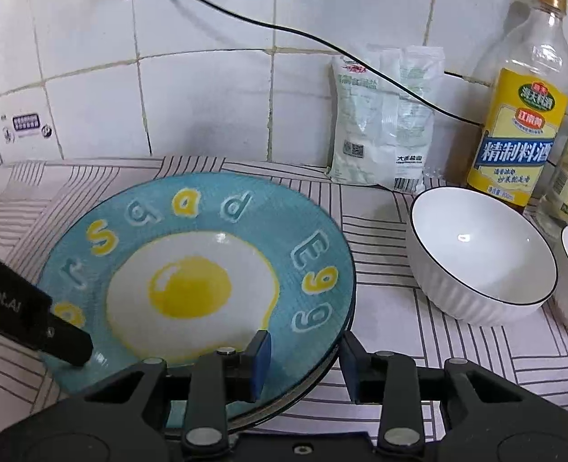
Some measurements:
How far away from the viewer does the white bag sit? The range from the camera to the white bag is 11 inches.
Tell me the distance from the viewpoint to the surface at (391, 52). Looking through the camera, the surface at (391, 52) is about 11 inches away.
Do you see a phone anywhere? no
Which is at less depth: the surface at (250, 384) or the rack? I can't tell, because I don't see any rack.
